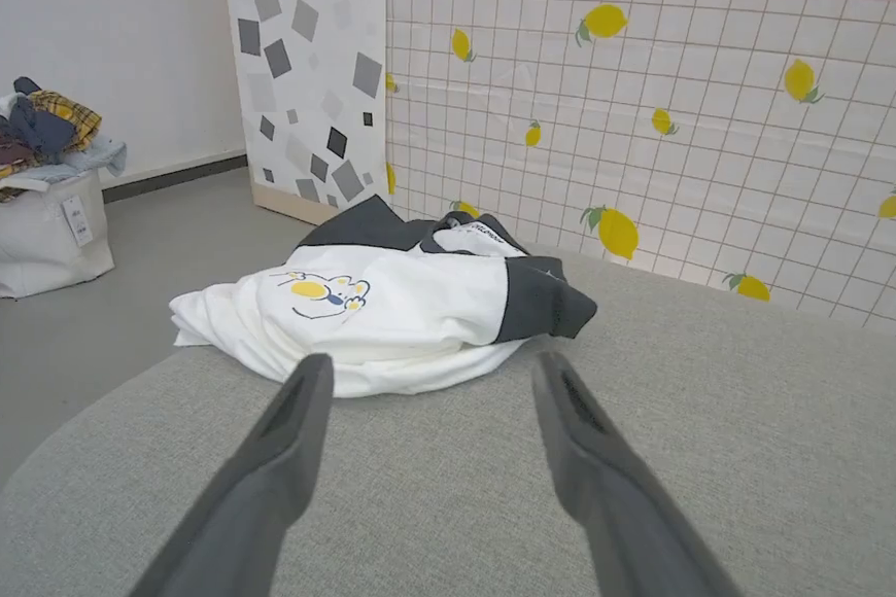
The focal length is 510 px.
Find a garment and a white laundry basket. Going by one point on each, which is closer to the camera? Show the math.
Garment: at (417, 297), depth: about 33.6 cm
White laundry basket: at (9, 246), depth: about 104.6 cm
Comparison: 33.6 < 104.6
Closer: garment
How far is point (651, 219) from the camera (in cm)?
91.5
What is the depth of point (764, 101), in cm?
74.3
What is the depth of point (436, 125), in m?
1.085
